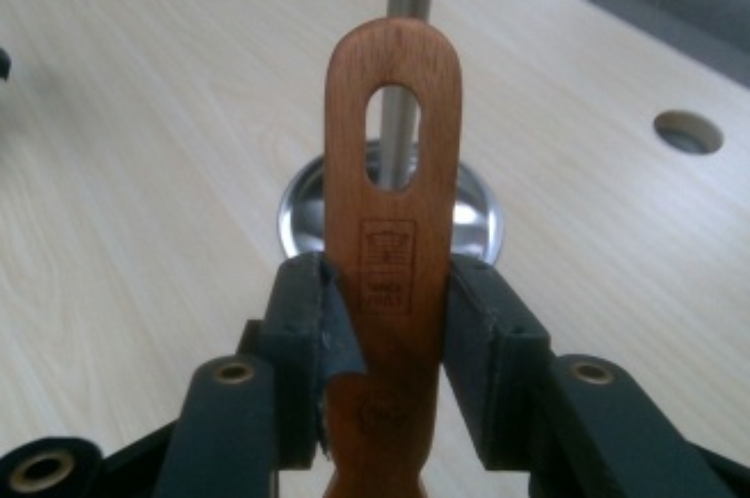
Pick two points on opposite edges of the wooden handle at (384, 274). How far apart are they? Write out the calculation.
True size ~ 2.0 cm
Edges: (340, 273), (448, 276)
Size in the image = sqrt((448 - 340)**2 + (276 - 273)**2) = 108 px
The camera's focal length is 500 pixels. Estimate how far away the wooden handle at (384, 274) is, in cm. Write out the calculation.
Depth = focal length * true size / size in the image = 500 * 2.0 / 108 = 9.3 cm
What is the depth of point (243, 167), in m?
0.36
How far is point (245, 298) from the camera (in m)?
0.30
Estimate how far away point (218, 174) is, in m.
0.36
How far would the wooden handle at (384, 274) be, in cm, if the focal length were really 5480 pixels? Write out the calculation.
Depth = focal length * true size / size in the image = 5480 * 2.0 / 108 = 101.5 cm
